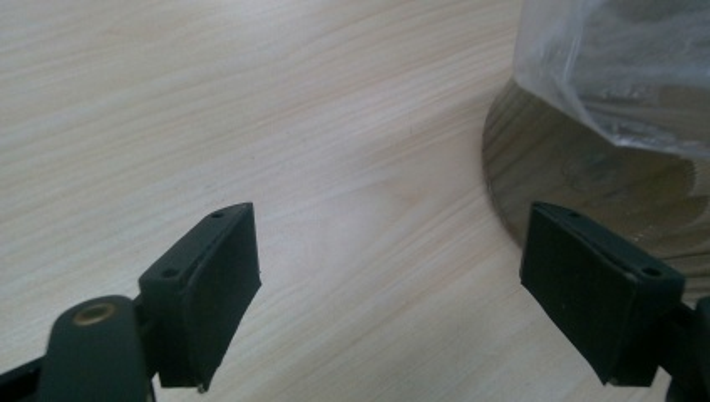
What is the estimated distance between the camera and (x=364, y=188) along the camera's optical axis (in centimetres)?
21.4

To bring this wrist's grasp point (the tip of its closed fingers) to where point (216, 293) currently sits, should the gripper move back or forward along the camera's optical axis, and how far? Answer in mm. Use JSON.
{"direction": "back", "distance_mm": 38}

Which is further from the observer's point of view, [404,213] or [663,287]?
[404,213]

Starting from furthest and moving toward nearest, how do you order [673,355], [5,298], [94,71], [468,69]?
[468,69], [94,71], [5,298], [673,355]

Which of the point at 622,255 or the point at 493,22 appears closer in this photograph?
the point at 622,255

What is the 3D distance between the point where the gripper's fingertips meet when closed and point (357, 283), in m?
0.090

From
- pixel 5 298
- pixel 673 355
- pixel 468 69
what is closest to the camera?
pixel 673 355

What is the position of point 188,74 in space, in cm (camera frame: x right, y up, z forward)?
(-10.1, 7.7, 21.8)

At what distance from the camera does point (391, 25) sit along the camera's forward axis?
0.258 m

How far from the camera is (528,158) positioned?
0.189m

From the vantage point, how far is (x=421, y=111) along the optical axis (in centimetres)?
23.9

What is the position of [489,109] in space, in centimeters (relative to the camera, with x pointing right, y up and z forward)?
(9.2, 6.3, 24.7)

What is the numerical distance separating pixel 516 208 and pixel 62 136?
0.254 metres

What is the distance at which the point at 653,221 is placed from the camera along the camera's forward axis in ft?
0.487

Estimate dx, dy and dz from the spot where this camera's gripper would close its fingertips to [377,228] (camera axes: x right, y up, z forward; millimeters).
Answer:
(3, -8, 94)

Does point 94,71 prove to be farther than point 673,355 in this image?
Yes

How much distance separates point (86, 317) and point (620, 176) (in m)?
0.183

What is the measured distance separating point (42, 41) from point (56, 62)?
17mm

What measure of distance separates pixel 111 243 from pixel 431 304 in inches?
6.62

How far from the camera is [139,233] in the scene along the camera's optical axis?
0.605ft

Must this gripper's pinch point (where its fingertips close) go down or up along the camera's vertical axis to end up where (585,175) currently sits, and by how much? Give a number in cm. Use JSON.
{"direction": "up", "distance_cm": 1.9}

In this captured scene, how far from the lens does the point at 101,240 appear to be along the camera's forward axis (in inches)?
7.10

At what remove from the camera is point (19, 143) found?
0.620 feet

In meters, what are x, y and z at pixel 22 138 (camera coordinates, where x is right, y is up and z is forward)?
(-0.175, 0.033, 0.190)

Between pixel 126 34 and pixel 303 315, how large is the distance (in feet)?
0.654

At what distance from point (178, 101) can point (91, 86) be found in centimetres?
4.8

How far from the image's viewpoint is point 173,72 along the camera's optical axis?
0.711 feet
